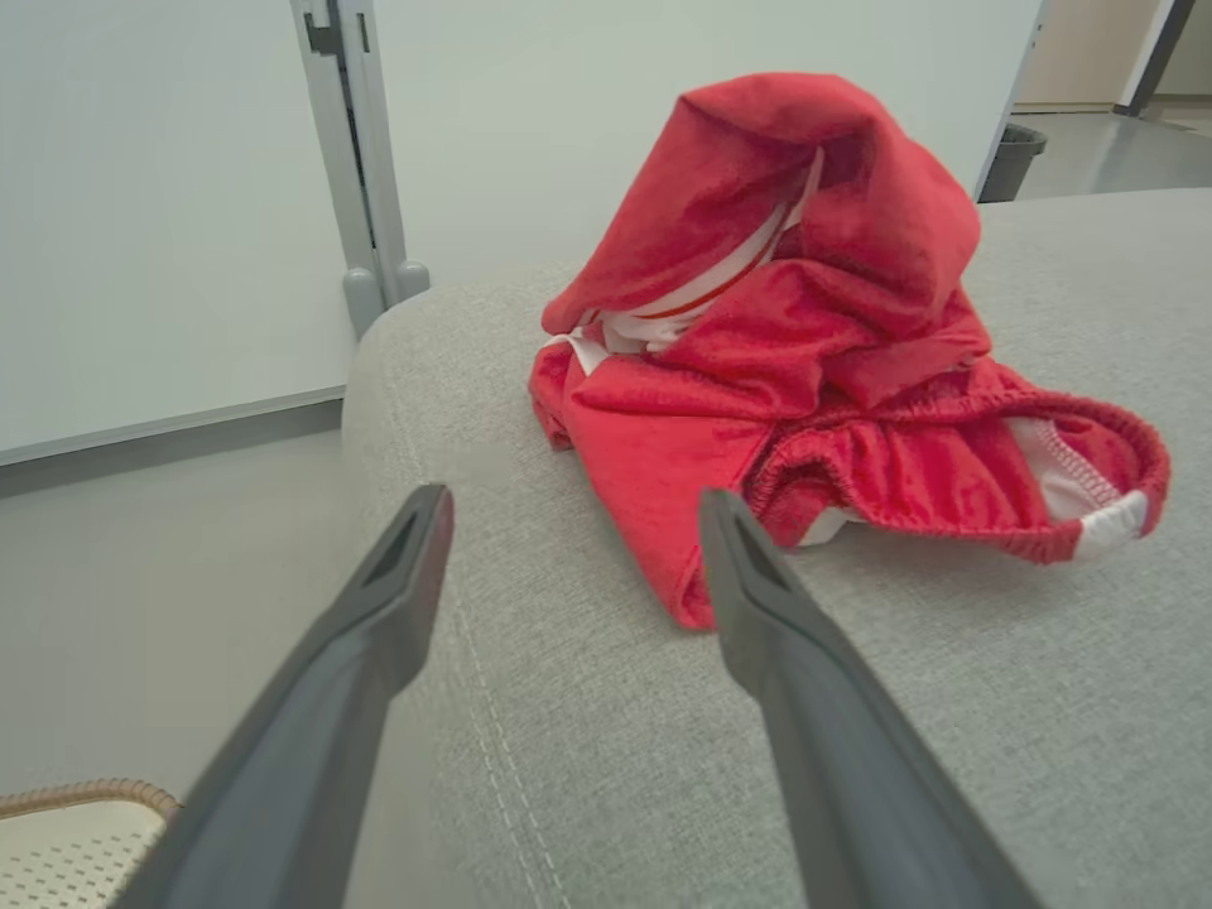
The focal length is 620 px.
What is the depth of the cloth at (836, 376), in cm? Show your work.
Actual size ≈ 13.4 cm
Endpoints: (626, 543), (959, 280)
Apparent size = sqrt((959 - 626)^2 + (543 - 280)^2) = 424 px
Depth = focal length * actual size / apparent size = 620 * 13.4 / 424 = 19.6 cm
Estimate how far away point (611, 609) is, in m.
0.223
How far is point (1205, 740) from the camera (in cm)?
17.6
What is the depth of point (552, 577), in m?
0.239
